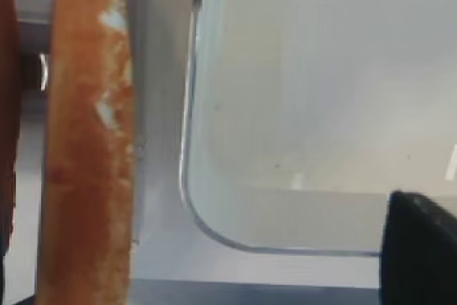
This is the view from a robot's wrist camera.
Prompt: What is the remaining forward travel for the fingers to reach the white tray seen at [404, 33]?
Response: Along the gripper's pointing direction, the white tray seen at [404, 33] lies ahead of the fingertips by 103 mm.

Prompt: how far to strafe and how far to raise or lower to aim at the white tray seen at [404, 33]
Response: Centering the claw on the white tray seen at [404, 33] means moving it 73 mm to the right and 1 mm up.

